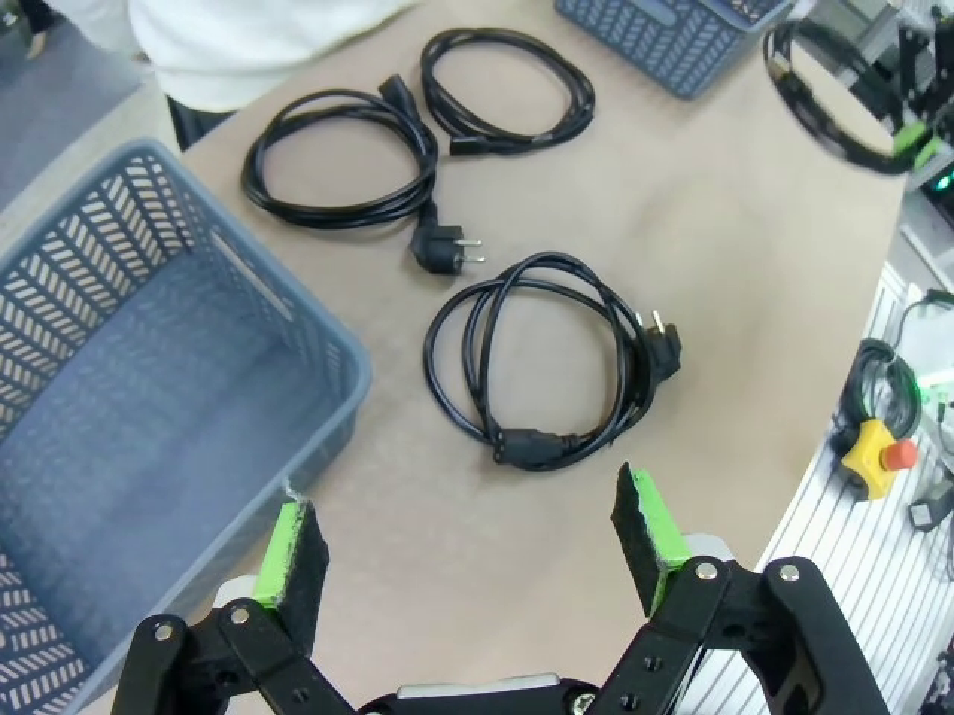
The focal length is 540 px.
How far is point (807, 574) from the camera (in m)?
0.09
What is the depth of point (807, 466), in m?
0.42
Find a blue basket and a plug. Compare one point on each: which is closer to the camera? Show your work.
Blue basket: at (181, 383), depth ~ 34.7 cm
Plug: at (438, 245), depth ~ 38.4 cm
Depths: 34.7 < 38.4
Closer to the camera: blue basket
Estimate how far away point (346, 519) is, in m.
0.35
